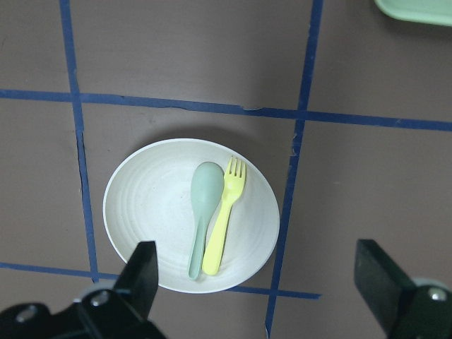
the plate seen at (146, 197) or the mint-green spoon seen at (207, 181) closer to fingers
My pick is the mint-green spoon.
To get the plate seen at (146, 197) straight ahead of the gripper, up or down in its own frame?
Move the gripper down.
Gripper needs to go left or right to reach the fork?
Looks like left.
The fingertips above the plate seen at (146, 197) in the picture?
No.
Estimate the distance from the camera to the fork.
That's 36.4 cm.
